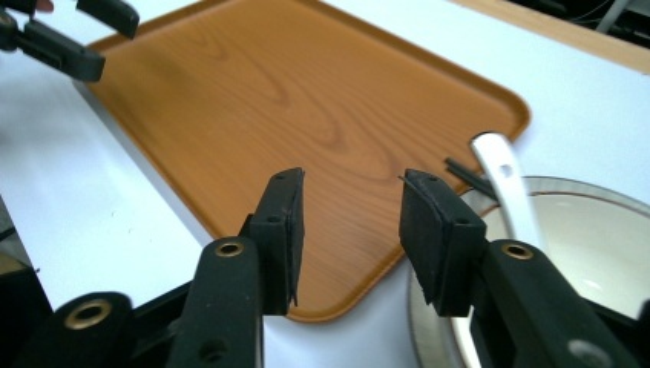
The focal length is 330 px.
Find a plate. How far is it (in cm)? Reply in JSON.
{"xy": [606, 230], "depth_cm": 15.3}
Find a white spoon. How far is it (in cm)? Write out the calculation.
Pixel: (506, 180)
Opposite edges: (496, 199), (525, 186)
Apparent size = sqrt((525 - 496)**2 + (199 - 186)**2) = 32 px
Physical size ~ 1.4 cm
Distance = focal length * physical size / apparent size = 330 * 1.4 / 32 = 14.4 cm
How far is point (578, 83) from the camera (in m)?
0.311
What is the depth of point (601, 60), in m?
0.332
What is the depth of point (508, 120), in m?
0.280
